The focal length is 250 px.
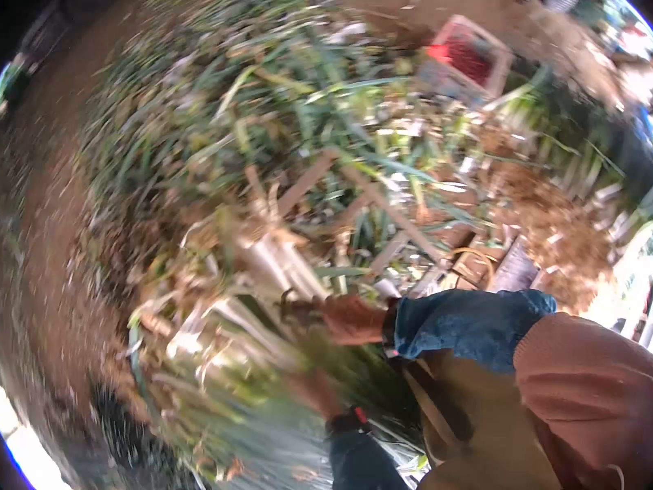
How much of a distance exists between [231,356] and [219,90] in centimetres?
100.4

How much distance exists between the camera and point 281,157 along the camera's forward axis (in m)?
0.94

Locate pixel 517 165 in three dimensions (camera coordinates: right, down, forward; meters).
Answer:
(0.906, -0.391, 0.903)

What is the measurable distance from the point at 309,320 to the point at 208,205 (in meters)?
0.56

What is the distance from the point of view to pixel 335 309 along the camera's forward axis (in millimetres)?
471

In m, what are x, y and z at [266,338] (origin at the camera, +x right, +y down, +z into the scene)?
(-0.144, 0.222, 0.556)

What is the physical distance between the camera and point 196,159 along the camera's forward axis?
0.85 meters

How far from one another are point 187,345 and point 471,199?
4.143 feet

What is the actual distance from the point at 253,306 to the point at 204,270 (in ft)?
0.49

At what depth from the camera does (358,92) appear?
0.91m

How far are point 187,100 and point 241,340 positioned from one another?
0.98 meters

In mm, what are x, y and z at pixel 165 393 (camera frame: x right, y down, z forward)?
(-484, 431, 531)

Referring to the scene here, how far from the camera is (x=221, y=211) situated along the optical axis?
63.5cm

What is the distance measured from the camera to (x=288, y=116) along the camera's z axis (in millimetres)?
905

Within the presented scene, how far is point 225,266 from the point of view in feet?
1.92

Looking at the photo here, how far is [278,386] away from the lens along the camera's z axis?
53.8 centimetres

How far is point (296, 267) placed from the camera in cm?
63.6

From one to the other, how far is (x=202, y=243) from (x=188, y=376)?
0.36 metres
